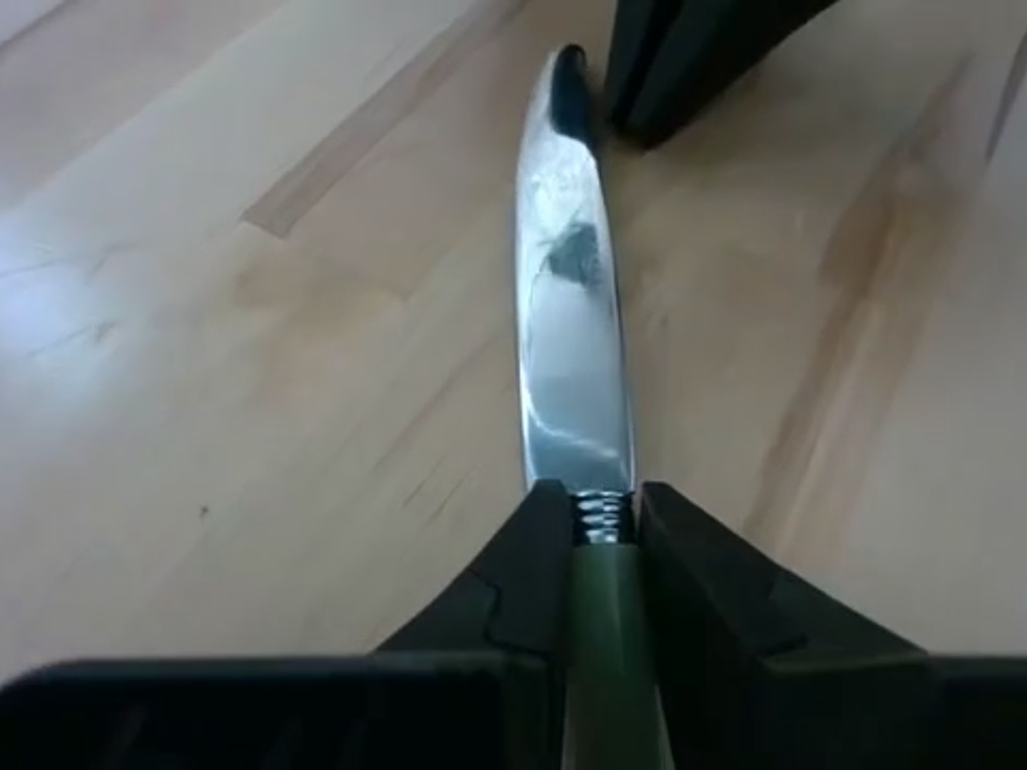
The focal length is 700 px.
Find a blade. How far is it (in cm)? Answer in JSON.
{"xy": [574, 398], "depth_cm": 10.4}
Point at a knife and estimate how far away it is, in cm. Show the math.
Position in the image: (570, 356)
Opposite edges: (524, 415), (630, 405)
Span in the image = √((630 − 524)² + (415 − 405)²) = 106 px
Real span ≈ 1.6 cm
Distance from the camera = focal length × real span / span in the image = 700 × 1.6 / 106 = 10.6 cm
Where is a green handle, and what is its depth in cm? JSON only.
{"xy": [612, 696], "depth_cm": 8.5}
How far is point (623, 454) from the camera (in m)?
0.100
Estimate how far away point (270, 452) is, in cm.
11.2
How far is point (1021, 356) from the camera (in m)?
0.118
